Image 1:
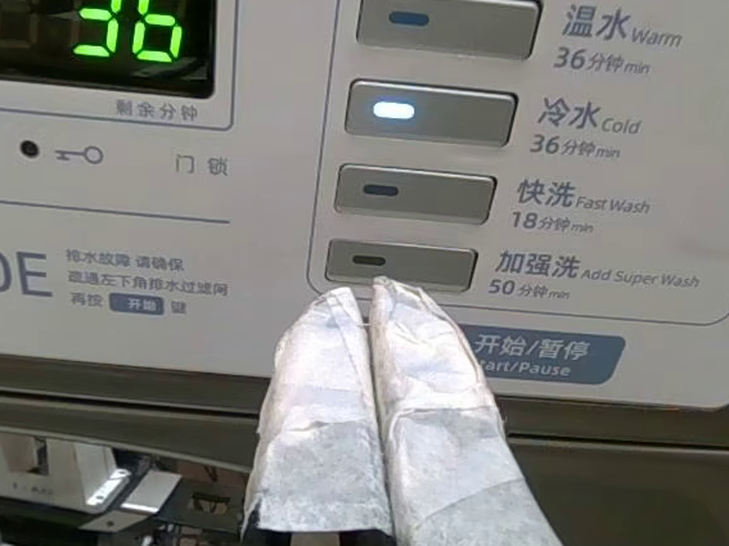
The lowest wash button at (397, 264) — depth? approximately 5.8 inches
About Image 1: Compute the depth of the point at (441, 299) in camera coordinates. approximately 6.0 inches
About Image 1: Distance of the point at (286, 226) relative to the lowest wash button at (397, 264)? approximately 0.8 inches
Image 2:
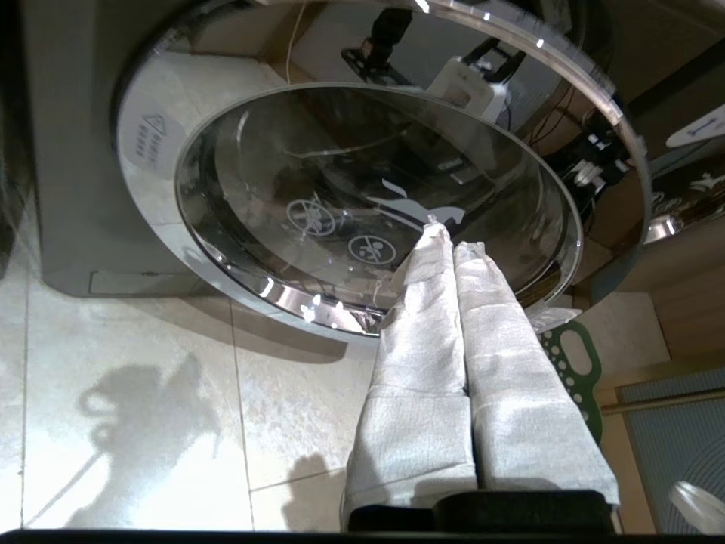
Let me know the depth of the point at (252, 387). approximately 43.0 inches
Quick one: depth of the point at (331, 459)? approximately 43.3 inches
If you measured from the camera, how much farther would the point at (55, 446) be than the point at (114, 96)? approximately 16.4 inches
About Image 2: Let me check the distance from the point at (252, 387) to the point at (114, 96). approximately 29.2 inches
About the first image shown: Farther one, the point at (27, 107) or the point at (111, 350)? the point at (111, 350)
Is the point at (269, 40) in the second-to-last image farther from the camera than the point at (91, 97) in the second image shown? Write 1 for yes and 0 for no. 0
